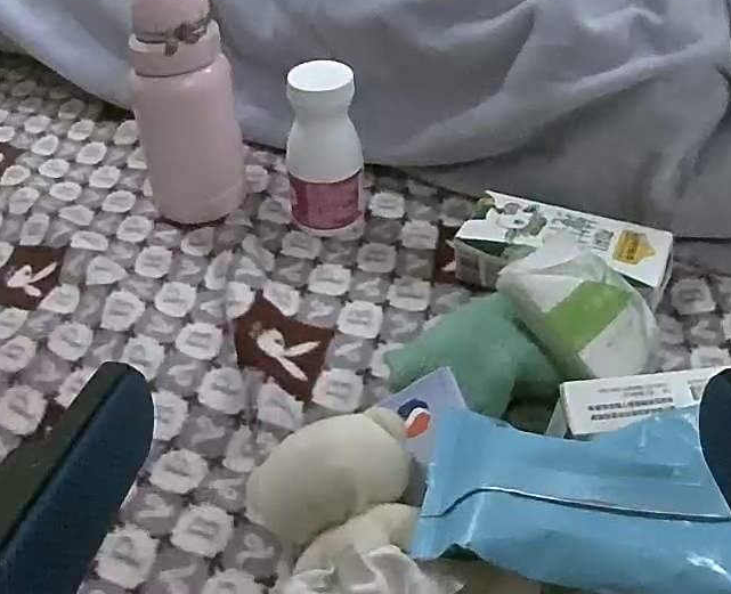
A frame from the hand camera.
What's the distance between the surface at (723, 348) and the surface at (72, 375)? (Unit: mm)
352 mm

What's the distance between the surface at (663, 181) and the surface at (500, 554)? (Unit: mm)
249 mm

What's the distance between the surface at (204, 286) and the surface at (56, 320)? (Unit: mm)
93 mm

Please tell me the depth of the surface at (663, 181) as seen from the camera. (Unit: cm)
36.8 cm

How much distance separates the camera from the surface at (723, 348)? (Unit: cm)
34.9 cm

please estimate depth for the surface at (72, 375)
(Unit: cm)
35.8 cm

